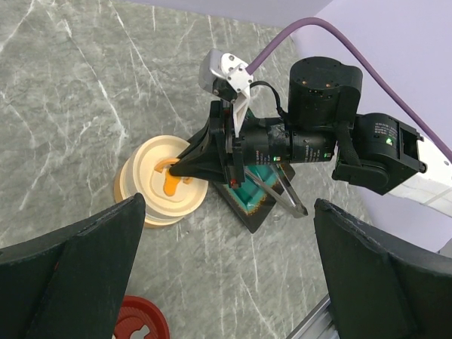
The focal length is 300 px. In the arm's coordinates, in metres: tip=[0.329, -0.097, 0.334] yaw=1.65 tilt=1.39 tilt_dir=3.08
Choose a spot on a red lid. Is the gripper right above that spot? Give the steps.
Red lid: at (141, 325)
Spot straight below the gripper: (84, 269)
Offset right in the image ~ 0.063 m
Offset up in the image ~ -0.063 m
Image right, in the arm's axes = (cos(yaw), sin(yaw)) = (cos(1.65), sin(1.65)) = (-0.079, 0.997)
Image up, in the arm's axes = (-sin(yaw), cos(yaw)) = (-0.997, -0.079)
Move = offset right * image right + offset up * image up = 0.063 * (-0.079, 0.997) + (-0.063) * (-0.997, -0.079) = (0.058, 0.068) m
Target = tip + move = (0.329, -0.097) + (0.058, 0.068) = (0.387, -0.029) m
Length of the move = sqrt(0.058**2 + 0.068**2) = 0.089 m
Lined up (within 0.02 m)? 0.089 >= 0.02, so no
